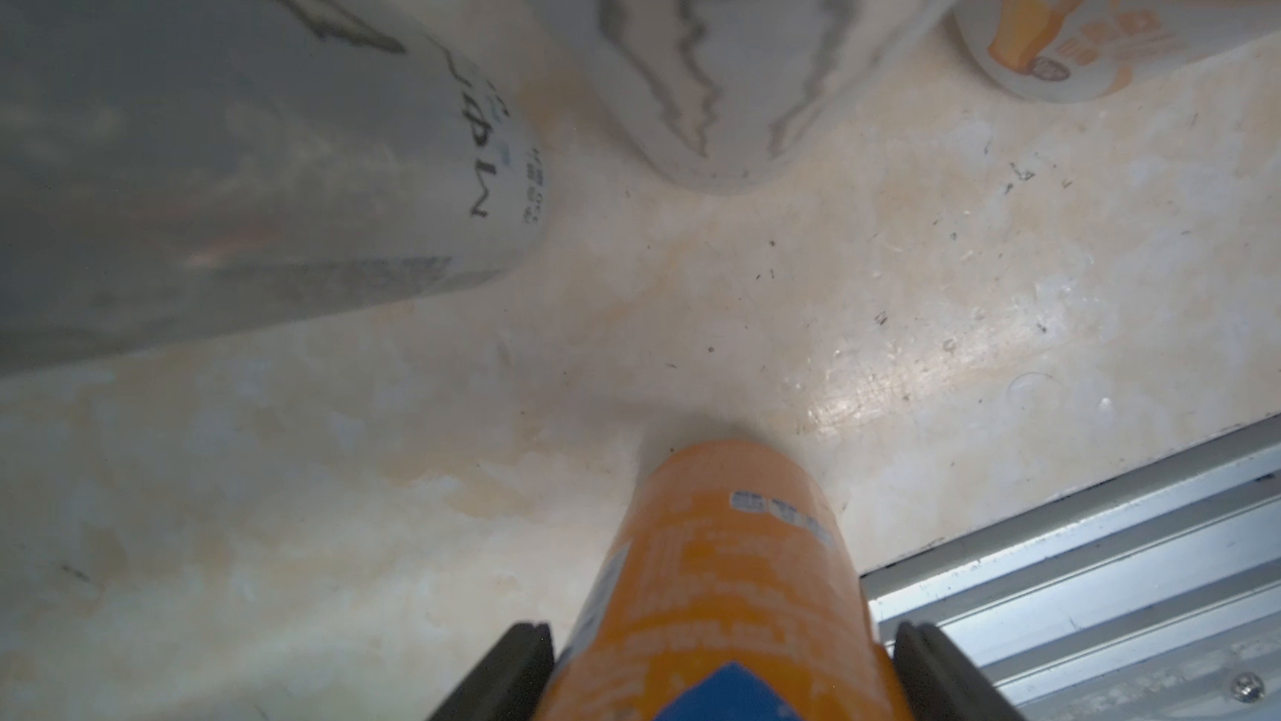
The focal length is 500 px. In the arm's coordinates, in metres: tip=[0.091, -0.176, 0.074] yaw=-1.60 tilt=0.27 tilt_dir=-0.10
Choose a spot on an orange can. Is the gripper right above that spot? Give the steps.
Orange can: pixel (722, 667)
Where the gripper would land: (701, 472)
Error right in the picture ≈ 0.001 m
Error up in the picture ≈ 0.018 m, ignoring height (the point only appears below the landing spot because of the viewpoint)
Picture right, in the arm's axes = (cos(yaw), sin(yaw)) = (cos(-1.60), sin(-1.60)) = (-0.029, -1.000)
Picture up, in the arm's axes = (-sin(yaw), cos(yaw)) = (1.000, -0.029)
Move = error right × picture right + error up × picture up = 0.001 × (-0.029, -1.000) + 0.018 × (1.000, -0.029) = (0.018, -0.002) m
Goal = tip + move = (0.091, -0.176) + (0.018, -0.002) = (0.109, -0.178) m
Length of the move = √(0.018² + (-0.002)²) = 0.018 m
Lined up (within 0.02 m)? 0.018 < 0.02, so yes
